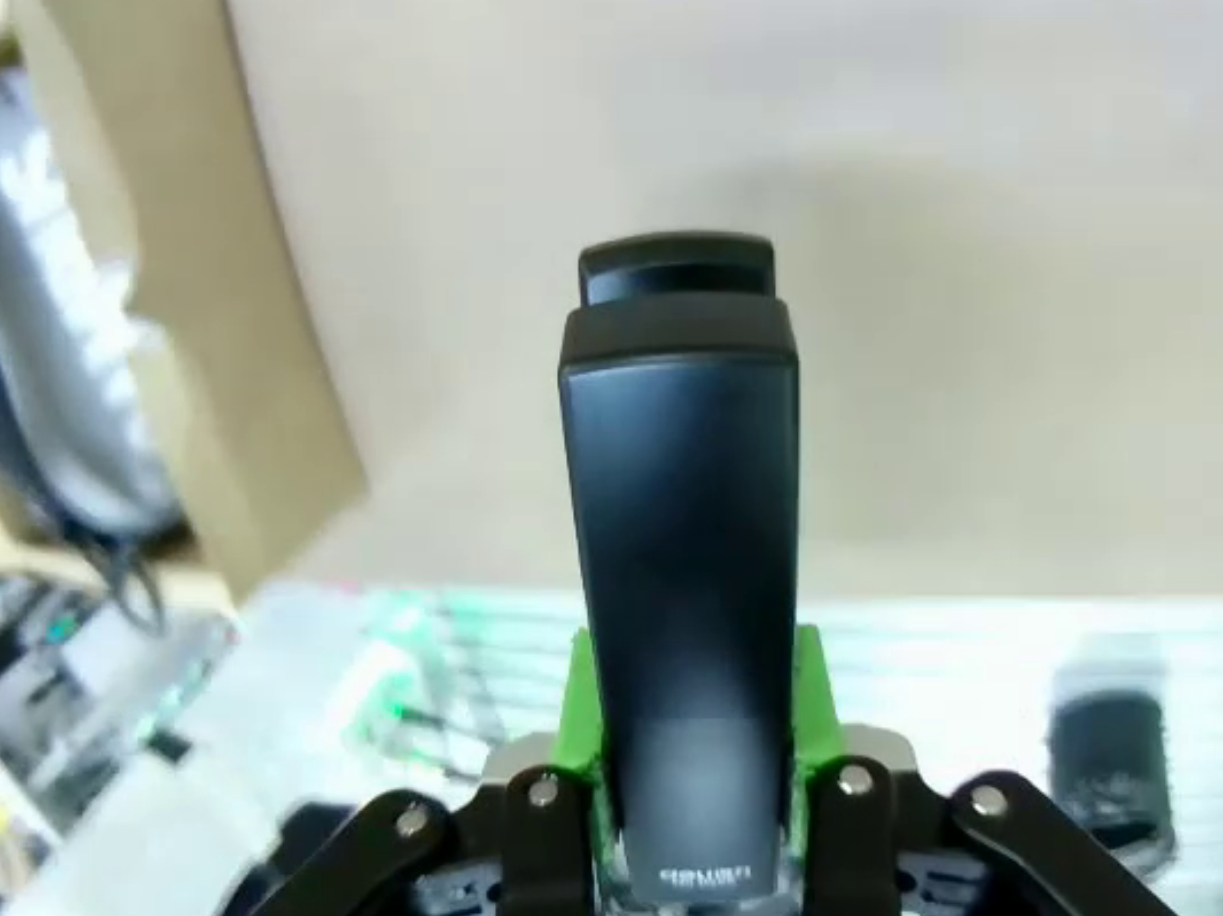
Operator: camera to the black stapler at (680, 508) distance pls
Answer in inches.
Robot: approx. 4.1 in
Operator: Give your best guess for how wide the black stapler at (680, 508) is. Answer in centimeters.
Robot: approx. 2.8 cm
